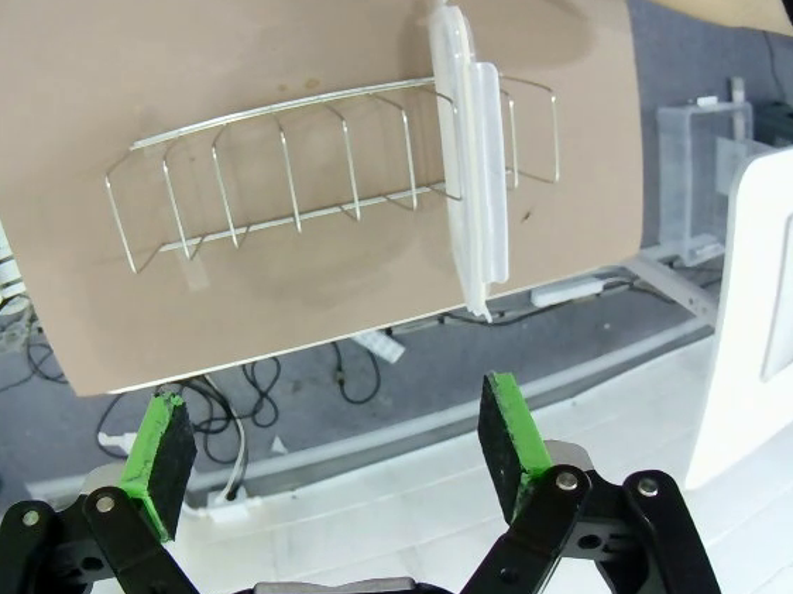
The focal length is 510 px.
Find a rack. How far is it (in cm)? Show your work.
Location: (405, 199)
Opposite edges: (271, 104), (299, 232)
Size in pixels = sqrt((299 - 271)^2 + (232 - 104)^2) = 131 px
True size: about 10.8 cm
Distance = focal length * true size / size in pixels = 510 * 10.8 / 131 = 42.0 cm
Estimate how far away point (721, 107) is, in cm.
144.1
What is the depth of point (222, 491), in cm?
174.7
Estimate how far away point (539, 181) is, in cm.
44.3
